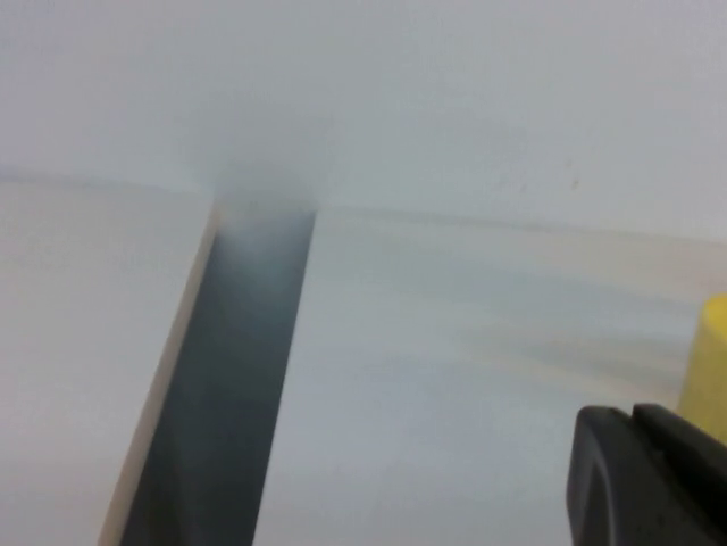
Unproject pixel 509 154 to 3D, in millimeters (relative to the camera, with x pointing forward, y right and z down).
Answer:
(590, 129, -110)

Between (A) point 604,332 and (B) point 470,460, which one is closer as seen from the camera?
(B) point 470,460

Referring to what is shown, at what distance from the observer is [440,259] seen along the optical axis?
1.899 ft

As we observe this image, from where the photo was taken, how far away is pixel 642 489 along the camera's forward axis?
0.083 meters

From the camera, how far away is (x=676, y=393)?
1.457ft

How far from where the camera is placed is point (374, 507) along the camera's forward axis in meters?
0.339

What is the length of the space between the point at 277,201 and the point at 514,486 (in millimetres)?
354

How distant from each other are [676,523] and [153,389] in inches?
15.02

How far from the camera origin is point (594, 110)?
57.1 cm

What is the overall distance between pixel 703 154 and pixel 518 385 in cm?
29.8

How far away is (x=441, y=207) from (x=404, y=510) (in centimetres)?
33.5

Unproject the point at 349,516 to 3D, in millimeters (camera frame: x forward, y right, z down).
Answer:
(332, -5, 113)

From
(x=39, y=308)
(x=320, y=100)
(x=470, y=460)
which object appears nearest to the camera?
(x=470, y=460)

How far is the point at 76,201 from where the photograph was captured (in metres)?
0.627

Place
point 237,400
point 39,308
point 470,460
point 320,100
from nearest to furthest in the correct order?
point 470,460, point 39,308, point 320,100, point 237,400

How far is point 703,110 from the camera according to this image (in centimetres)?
56.8

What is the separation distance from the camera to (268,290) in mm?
669

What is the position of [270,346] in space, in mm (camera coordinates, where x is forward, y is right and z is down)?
(702, -90, 66)

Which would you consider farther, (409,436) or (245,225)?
(245,225)

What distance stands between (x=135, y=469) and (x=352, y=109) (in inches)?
13.34

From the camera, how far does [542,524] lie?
13.34 inches

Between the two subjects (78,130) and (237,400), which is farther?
(237,400)

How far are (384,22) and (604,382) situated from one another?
31.7 cm
